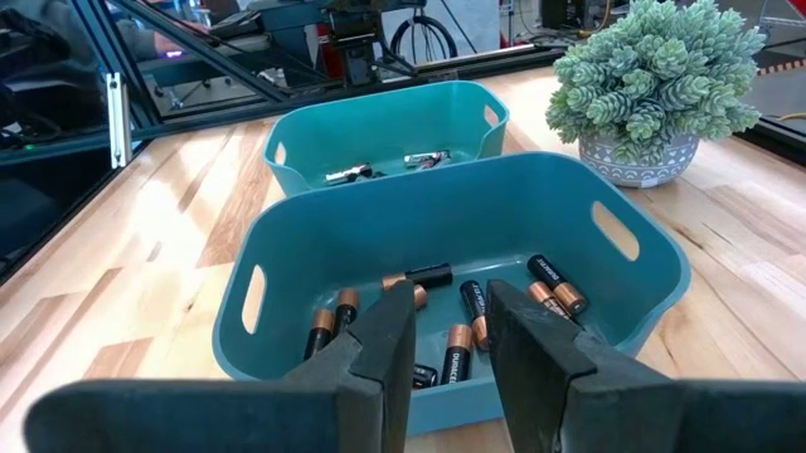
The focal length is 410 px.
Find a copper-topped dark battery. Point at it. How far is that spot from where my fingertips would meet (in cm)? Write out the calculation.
Where the fingertips would meet: pixel (447, 300), depth ≈ 10.9 cm
Copper-topped dark battery: pixel (544, 271), depth ≈ 26.5 cm
Forward = object depth − fingertip depth = 26.5 − 10.9 = 15.6 cm
Right of the fingertips ≈ 7.8 cm
Down from the fingertips ≈ 0.7 cm
Total distance = √(forward² + right² + down²) = √(15.6² + 7.8² + 0.7²) = 17.5 cm
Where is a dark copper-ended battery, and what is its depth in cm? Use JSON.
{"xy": [460, 335], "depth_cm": 23.3}
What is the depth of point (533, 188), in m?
0.271
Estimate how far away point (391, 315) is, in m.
0.082
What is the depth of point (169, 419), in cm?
3.5
